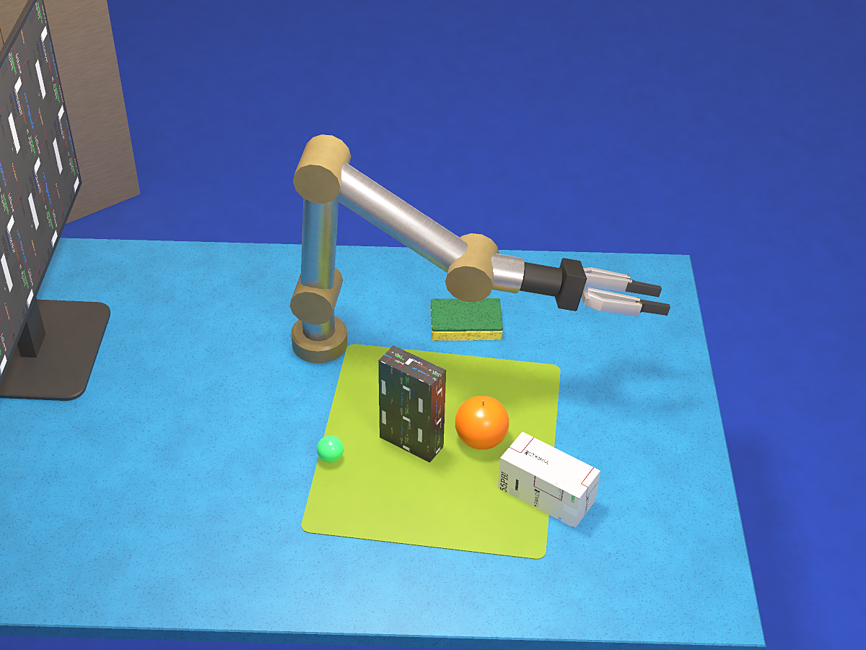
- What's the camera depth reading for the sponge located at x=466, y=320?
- 2.08 m
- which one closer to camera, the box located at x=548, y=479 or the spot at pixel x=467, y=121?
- the box located at x=548, y=479
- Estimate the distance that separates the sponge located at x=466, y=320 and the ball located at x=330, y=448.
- 0.35 m
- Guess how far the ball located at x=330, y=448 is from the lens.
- 1.86 m
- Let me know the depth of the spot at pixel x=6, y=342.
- 1.86 m
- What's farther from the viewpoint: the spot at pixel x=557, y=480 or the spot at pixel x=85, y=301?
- the spot at pixel x=85, y=301
